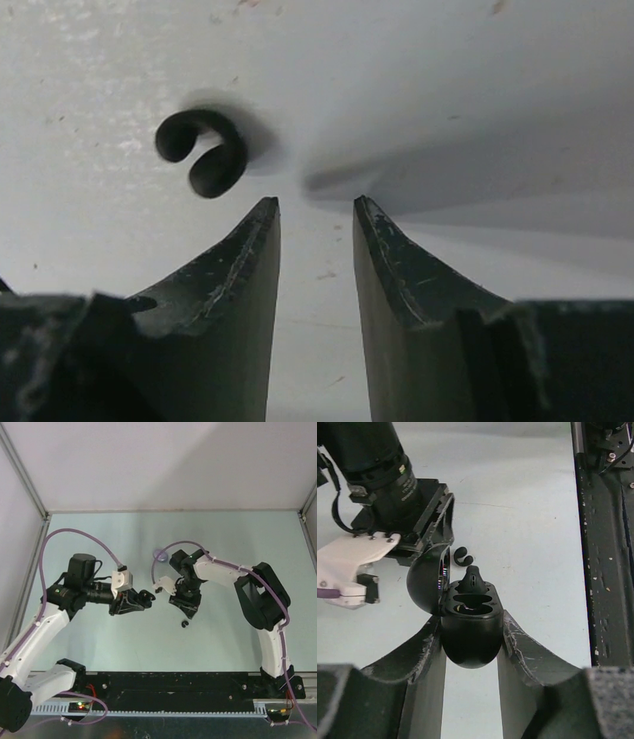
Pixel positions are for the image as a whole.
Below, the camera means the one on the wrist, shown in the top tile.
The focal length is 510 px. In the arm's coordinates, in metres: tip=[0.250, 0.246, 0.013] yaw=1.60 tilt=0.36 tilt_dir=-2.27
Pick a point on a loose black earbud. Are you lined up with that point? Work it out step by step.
Loose black earbud: pixel (203, 152)
Going straight down, the gripper lands at: (320, 196)
Offset right in the image ≈ -0.036 m
Offset up in the image ≈ 0.011 m
Image right, in the arm's axes = (cos(yaw), sin(yaw)) = (cos(1.60), sin(1.60)) = (-0.029, 1.000)
Image up, in the arm's axes = (-sin(yaw), cos(yaw)) = (-1.000, -0.029)
Move = offset right × image right + offset up × image up = -0.036 × (-0.029, 1.000) + 0.011 × (-1.000, -0.029) = (-0.010, -0.036) m
Target = tip + move = (0.250, 0.246) + (-0.010, -0.036) = (0.240, 0.210) m
Distance to move = √((-0.010)² + (-0.036)²) = 0.037 m
Lined up (within 0.02 m)? 0.037 ≥ 0.02, so no
